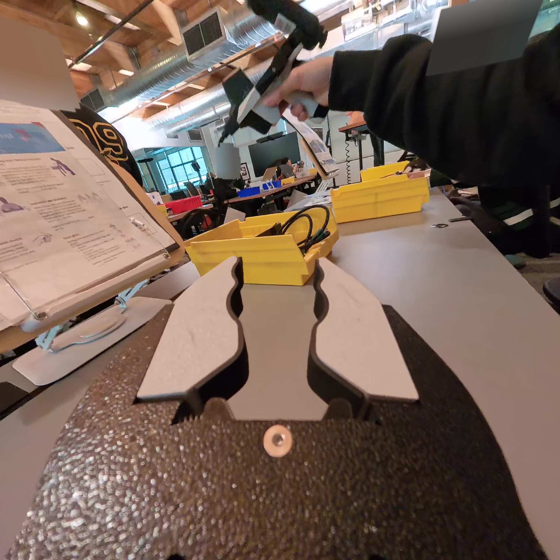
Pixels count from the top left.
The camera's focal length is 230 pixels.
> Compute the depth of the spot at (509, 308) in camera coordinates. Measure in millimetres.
273 mm.
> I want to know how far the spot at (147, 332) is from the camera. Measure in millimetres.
79 mm.
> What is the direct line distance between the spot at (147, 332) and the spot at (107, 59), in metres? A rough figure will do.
5.97 m.
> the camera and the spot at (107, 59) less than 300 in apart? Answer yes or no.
Yes.
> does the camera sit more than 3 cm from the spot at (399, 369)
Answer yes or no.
Yes.
